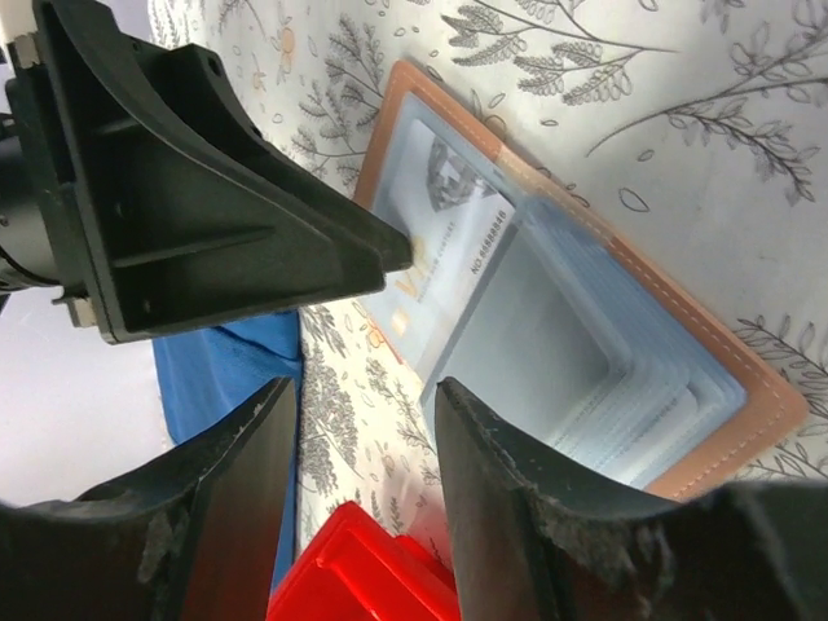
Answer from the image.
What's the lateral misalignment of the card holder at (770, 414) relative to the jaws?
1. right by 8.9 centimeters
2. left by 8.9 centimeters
1
